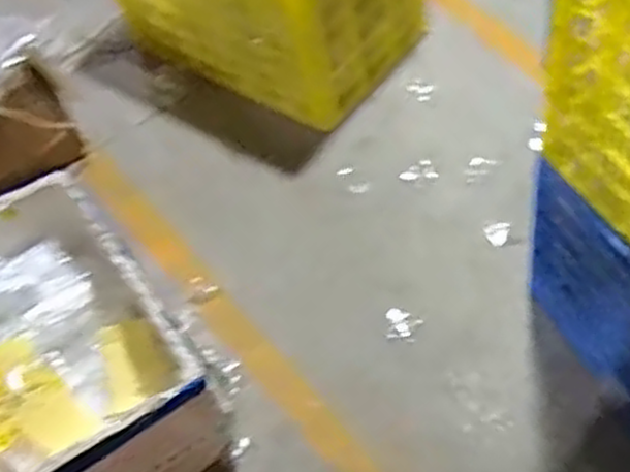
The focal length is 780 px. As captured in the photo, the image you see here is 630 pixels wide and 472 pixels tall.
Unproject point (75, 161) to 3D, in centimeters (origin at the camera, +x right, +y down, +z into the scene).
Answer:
(-48.5, -14.3, 178.9)

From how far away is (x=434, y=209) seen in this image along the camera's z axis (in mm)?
1680

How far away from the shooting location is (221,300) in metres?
1.610

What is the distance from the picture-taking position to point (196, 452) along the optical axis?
4.403 ft

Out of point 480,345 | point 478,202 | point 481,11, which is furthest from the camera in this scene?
point 481,11

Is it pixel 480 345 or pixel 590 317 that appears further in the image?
pixel 480 345

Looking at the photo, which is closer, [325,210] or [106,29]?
[325,210]

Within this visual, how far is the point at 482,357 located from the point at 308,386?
348 mm

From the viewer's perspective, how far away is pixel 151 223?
67.41 inches

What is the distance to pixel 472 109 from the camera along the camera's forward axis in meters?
1.789

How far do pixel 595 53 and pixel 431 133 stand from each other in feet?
2.246

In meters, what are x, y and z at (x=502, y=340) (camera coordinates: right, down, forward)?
(0.363, 0.200, 1.477)

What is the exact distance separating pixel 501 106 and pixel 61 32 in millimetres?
1065

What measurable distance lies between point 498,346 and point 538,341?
3.10 inches

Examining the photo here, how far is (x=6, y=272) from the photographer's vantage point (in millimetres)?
1473

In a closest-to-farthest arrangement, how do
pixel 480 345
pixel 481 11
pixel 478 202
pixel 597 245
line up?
pixel 597 245 < pixel 480 345 < pixel 478 202 < pixel 481 11

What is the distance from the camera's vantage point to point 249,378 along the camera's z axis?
1532 millimetres

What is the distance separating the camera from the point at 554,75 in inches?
43.85

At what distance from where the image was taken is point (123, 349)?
1.445 metres

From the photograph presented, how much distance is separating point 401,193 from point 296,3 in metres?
0.426

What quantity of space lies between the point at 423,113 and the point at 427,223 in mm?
290

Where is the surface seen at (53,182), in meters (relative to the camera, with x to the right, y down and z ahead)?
(-0.445, -0.083, 1.496)
